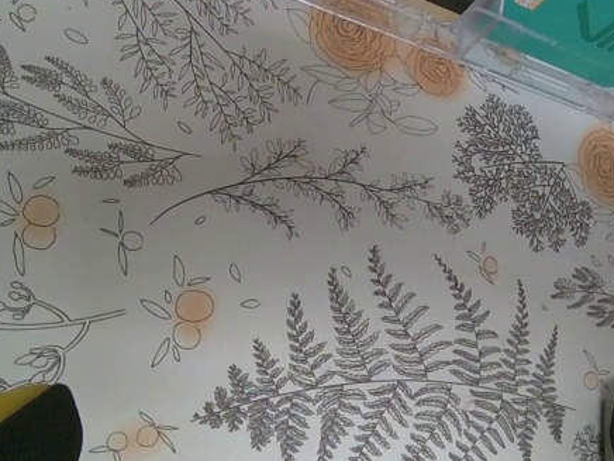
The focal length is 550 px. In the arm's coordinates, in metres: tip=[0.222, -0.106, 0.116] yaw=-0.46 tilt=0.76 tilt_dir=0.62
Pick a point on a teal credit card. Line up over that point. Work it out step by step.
Teal credit card: pixel (604, 28)
Going straight down, the gripper lands at: (218, 364)
Gap right in the image ≈ 0.158 m
Gap up in the image ≈ 0.139 m
Image right, in the arm's axes = (cos(yaw), sin(yaw)) = (cos(-0.46), sin(-0.46)) = (0.896, -0.444)
Image up, in the arm's axes = (-sin(yaw), cos(yaw)) = (0.444, 0.896)
Move = gap right · image right + gap up · image up = 0.158 · (0.896, -0.444) + 0.139 · (0.444, 0.896) = (0.203, 0.054) m
Goal = tip + move = (0.222, -0.106) + (0.203, 0.054) = (0.425, -0.052) m
Distance to move = √(0.203² + 0.054²) = 0.210 m
Lined up before moving (within 0.02 m)? 0.210 ≥ 0.02, so no
